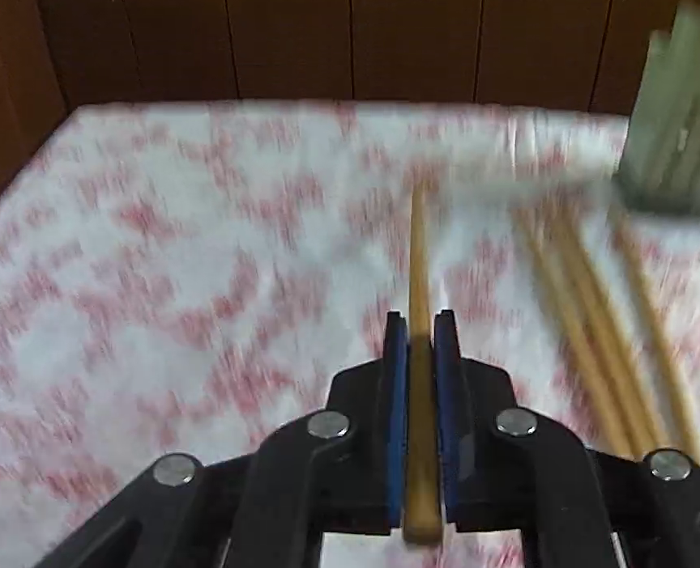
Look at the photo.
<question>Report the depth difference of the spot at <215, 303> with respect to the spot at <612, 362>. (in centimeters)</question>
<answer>4.4 cm</answer>
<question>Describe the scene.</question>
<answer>A black gripper with blue-lined jaws holds a thin wooden stick over a table covered with a red and white patterned cloth. More sticks lie to the right, near a green object at the edge of the view. Brown wood paneling is behind the table.</answer>
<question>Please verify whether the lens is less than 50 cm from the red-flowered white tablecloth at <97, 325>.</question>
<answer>yes</answer>
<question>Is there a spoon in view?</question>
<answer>No, there is no spoon in view.</answer>
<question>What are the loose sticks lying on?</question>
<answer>A patterned tablecloth</answer>
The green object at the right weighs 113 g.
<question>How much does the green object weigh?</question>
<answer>The green object weighs 113 g.</answer>
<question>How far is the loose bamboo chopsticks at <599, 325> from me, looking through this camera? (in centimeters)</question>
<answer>23.1 cm</answer>
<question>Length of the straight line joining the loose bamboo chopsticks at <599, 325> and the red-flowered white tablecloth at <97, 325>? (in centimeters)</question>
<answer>26.7 cm</answer>
